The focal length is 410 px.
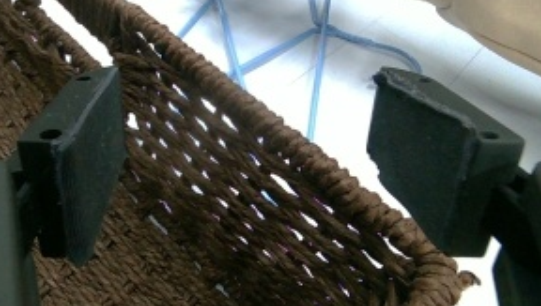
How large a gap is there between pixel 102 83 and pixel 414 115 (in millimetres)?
74

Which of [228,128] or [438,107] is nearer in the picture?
[438,107]

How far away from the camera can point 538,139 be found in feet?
1.193

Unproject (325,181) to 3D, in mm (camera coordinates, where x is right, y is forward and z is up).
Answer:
(17, 130, -9)

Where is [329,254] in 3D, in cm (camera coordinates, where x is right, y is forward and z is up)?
(2.0, 14.6, -3.5)

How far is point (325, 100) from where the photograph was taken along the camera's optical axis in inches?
12.76

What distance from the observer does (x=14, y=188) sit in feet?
0.224

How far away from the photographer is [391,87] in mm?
105

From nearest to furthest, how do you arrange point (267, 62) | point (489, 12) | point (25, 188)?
point (25, 188)
point (489, 12)
point (267, 62)

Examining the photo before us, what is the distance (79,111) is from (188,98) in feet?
0.266

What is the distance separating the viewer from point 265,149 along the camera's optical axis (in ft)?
0.465

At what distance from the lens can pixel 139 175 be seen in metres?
0.212

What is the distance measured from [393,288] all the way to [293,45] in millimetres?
265

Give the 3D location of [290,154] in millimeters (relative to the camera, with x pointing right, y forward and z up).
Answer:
(6, 136, 0)

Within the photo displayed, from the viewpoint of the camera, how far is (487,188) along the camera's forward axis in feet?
0.283

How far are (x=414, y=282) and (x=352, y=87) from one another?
9.63 inches

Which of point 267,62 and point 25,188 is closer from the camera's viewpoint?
point 25,188

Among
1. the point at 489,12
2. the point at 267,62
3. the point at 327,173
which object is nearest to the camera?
the point at 327,173

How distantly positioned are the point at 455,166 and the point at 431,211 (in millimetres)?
13

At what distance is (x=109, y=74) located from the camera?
0.098 metres

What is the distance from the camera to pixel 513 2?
27.9 cm

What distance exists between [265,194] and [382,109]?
6.1cm

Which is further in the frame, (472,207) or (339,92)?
(339,92)
